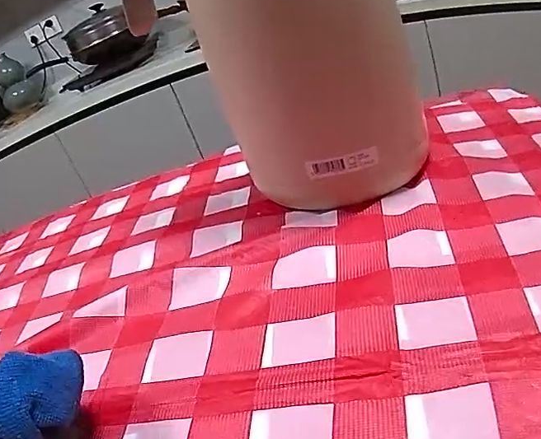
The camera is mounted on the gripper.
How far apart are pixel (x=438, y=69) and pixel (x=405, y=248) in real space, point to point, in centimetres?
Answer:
133.7 cm.
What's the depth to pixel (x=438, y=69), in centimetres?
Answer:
143.3 cm.
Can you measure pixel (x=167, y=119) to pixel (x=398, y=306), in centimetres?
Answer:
143.6 cm.
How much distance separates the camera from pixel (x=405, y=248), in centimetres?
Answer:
26.4 cm.
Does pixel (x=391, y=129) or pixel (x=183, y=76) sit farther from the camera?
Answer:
Pixel (x=183, y=76).
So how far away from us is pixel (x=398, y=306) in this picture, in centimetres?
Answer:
22.6 cm.
